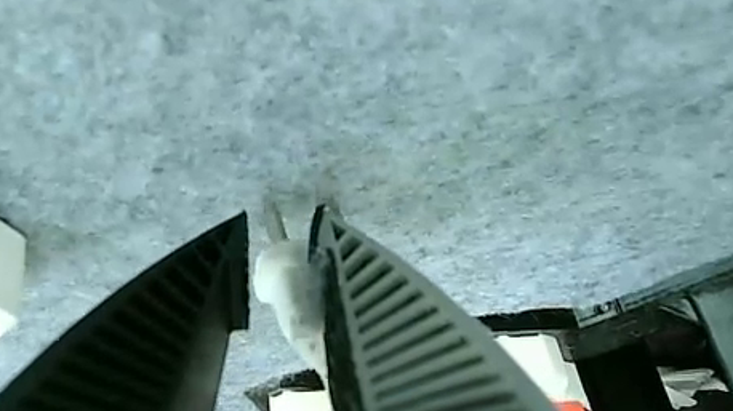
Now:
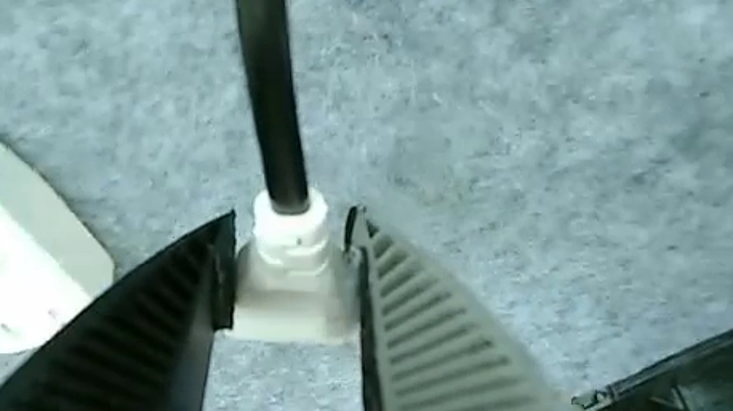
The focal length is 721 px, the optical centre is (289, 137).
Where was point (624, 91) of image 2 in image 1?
[701, 11]
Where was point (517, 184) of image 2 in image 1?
[541, 120]
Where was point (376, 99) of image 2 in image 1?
[361, 32]
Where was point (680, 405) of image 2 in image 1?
[694, 316]
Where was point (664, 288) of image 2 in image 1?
[697, 214]
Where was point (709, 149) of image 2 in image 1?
out of view
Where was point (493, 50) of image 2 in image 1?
out of view
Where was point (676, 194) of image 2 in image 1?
out of view
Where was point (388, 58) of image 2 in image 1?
out of view
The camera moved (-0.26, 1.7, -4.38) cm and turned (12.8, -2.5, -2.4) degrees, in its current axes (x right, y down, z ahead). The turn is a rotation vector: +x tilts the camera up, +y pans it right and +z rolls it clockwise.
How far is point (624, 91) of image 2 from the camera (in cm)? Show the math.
In image 1: (701, 11)
Lens distortion: small
Corrected for the turn = (701, 11) rotated by (-12.8, 2.5, 2.4) degrees = (741, 190)
Shift in x = 741 - 624 = 117 px
Pixels from centre = 741 - 289 = 452 px
Depth = (focal length * move right - pixels from centre * move ahead) / shift = (721 * (-0.26) - 452 * (-4.38)) / 117 = (-187.46 - (-1979.76)) / 117 = 1792.3 / 117 = 15.3 cm
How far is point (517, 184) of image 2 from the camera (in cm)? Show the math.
In image 1: (541, 120)
Lens distortion: small
Corrected for the turn = (541, 120) rotated by (-12.8, 2.5, 2.4) degrees = (580, 296)
Shift in y = 296 - 184 = 112 px
Pixels from centre = 296 - 137 = 159 px
Depth = (focal length * move down - pixels from centre * move ahead) / shift = (721 * 1.7 - 159 * (-4.38)) / 112 = (1225.7 - (-696.42)) / 112 = 1922.12 / 112 = 17.2 cm
